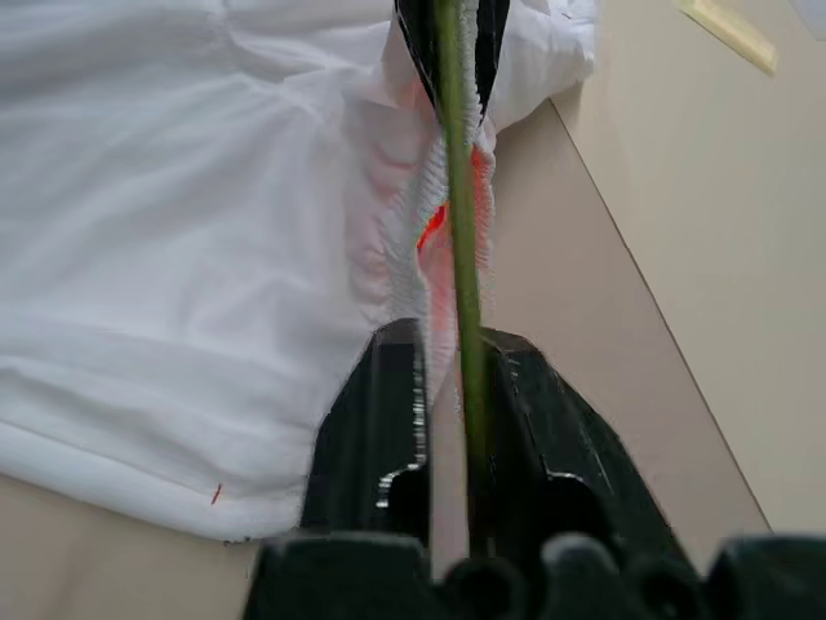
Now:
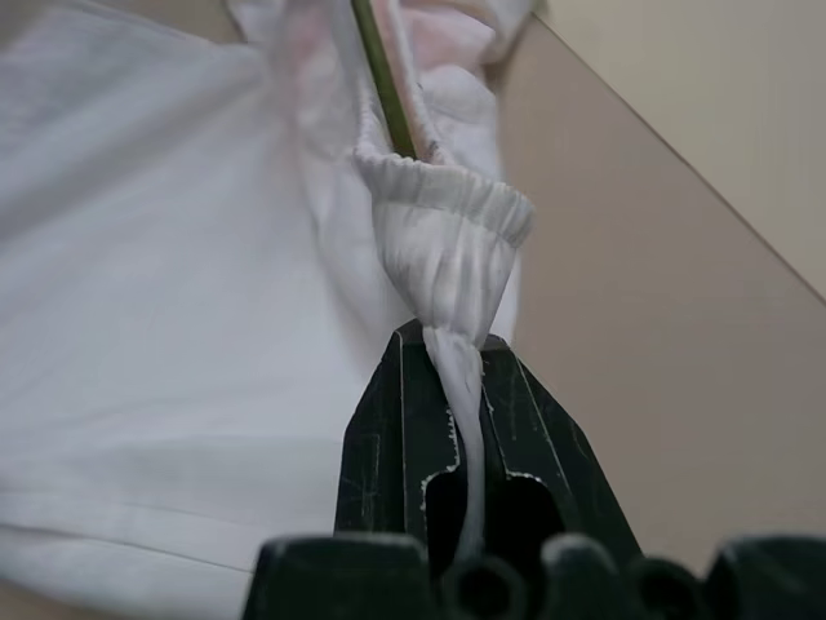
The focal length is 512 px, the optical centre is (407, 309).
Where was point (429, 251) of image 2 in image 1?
moved
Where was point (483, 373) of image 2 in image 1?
on the gripper
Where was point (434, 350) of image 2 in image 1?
moved
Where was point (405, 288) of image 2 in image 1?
moved
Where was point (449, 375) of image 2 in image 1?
moved
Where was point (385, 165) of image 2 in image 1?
moved
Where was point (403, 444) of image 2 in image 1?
on the gripper
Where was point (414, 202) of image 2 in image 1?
moved
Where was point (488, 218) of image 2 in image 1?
moved
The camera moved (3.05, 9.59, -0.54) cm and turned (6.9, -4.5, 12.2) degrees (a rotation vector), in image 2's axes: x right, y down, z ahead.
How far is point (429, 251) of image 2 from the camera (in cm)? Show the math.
In image 1: it moved, so can't triangulate
Depth ≈ 7.3 cm
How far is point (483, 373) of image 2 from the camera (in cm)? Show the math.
In image 1: it moves with the camera, so can't triangulate
Depth ≈ 6.9 cm
